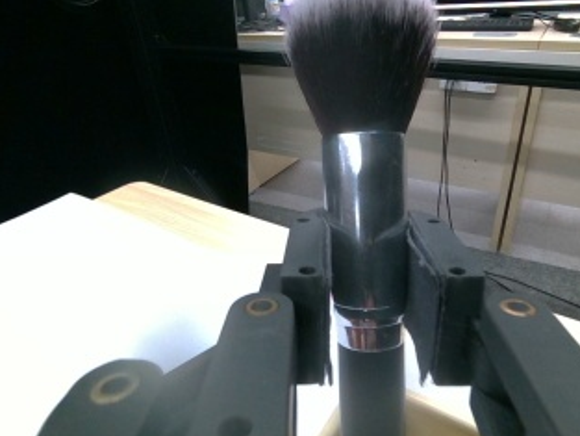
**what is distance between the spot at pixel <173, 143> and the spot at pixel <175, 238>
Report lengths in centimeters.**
My estimate is 115.7 cm.

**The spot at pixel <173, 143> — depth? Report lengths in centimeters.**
It's 155.4 cm away.

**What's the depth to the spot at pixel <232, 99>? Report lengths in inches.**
51.5 in or so.

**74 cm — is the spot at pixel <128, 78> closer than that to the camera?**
no

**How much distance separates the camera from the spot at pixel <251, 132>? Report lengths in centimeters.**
179.9 cm from the camera.

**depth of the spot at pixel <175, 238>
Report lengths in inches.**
Estimated at 18.8 in.

